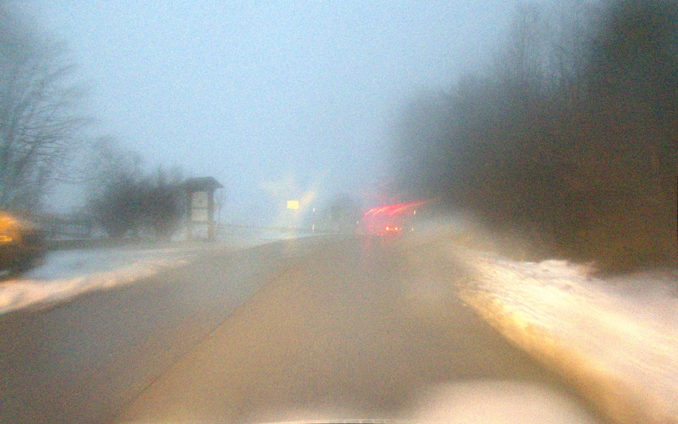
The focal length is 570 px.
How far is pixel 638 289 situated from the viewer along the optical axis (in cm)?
940

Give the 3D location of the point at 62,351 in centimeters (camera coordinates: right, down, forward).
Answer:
(-300, 145, 607)

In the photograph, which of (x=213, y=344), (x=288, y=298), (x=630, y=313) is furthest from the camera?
(x=288, y=298)

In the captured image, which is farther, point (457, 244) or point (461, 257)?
point (457, 244)

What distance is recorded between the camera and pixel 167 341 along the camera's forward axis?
257 inches

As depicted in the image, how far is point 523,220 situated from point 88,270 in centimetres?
1305

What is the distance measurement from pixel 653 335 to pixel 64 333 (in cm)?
683

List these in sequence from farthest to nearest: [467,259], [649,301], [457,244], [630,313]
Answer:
[457,244] → [467,259] → [649,301] → [630,313]

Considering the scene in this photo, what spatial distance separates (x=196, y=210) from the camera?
26.1 m

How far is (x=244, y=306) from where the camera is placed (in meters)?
8.96

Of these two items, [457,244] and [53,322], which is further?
[457,244]

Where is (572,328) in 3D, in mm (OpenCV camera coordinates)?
(2707, 1350, 6757)

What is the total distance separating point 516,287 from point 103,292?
25.1ft

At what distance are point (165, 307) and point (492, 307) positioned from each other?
4996 millimetres

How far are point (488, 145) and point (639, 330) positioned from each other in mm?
12124

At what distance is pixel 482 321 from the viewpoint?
8042 millimetres

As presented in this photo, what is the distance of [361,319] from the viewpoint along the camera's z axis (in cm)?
801

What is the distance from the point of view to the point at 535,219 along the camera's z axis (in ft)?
67.6

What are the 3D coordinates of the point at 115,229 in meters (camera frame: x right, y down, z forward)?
(-9.53, 0.82, 23.69)

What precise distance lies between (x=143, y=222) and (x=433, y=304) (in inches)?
708

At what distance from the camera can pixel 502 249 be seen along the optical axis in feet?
68.4

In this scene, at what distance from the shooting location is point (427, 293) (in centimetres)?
1072

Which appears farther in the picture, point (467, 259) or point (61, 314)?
point (467, 259)
